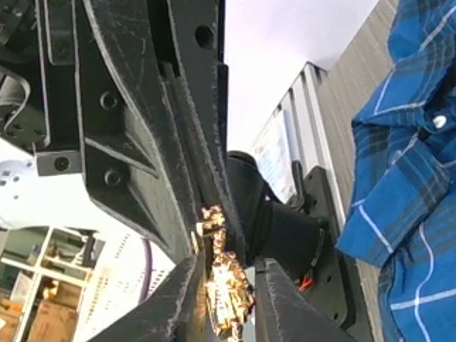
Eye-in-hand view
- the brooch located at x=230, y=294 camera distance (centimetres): 14.6
